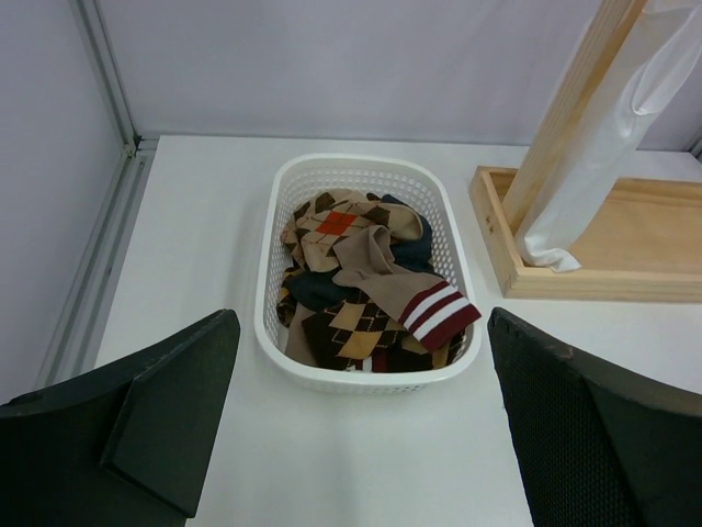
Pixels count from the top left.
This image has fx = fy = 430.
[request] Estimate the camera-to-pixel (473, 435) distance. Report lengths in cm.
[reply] 46.4 centimetres.
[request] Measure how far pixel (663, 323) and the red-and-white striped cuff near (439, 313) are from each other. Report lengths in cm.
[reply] 38.8 centimetres.
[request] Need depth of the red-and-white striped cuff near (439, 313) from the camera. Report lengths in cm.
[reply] 43.6 centimetres.
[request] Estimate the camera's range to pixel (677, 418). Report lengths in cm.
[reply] 5.9 centimetres.
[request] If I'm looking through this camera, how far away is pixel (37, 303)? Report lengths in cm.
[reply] 48.9 centimetres.
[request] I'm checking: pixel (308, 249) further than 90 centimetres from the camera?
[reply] No.
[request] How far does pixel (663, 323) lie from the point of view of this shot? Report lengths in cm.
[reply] 60.0 centimetres.
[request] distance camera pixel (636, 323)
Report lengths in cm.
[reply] 59.4 centimetres.
